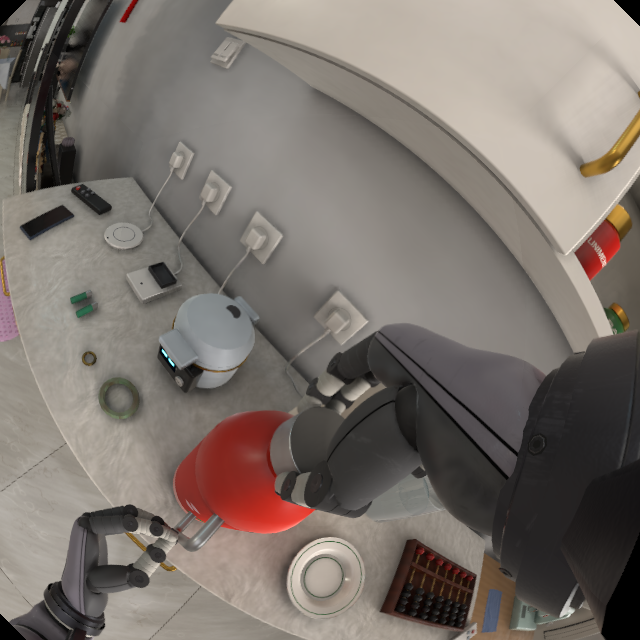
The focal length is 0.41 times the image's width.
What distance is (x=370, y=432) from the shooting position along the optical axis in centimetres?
7.2

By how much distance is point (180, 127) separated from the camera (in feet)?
1.692

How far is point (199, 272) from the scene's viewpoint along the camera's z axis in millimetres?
609

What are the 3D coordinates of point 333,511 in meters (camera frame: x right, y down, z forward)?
(0.005, 0.071, 0.080)

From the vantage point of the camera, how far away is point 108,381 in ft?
1.045

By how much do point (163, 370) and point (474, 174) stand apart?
525 mm

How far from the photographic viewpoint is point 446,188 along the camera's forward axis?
0.348 metres

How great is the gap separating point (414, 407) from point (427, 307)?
1.326 ft

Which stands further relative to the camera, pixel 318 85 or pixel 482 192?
pixel 318 85

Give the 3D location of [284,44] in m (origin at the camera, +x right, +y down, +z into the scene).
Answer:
(-0.035, -0.271, 0.153)

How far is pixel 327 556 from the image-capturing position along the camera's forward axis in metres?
0.340

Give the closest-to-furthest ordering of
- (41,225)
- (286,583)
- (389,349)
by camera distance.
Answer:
(389,349) → (286,583) → (41,225)

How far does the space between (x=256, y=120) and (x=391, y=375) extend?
22.88 inches

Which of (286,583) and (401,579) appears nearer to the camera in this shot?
(286,583)

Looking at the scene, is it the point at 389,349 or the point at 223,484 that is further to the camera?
the point at 223,484

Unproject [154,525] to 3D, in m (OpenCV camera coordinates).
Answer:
(-0.152, 0.188, 0.153)

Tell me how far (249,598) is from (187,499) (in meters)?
0.231

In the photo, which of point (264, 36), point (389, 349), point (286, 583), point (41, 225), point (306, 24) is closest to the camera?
point (389, 349)

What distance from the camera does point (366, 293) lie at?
1.569ft

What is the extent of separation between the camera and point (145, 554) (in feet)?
0.432

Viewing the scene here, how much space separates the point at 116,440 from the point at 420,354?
433 mm

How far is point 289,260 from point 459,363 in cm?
49.2

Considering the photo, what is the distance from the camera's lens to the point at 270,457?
159 millimetres
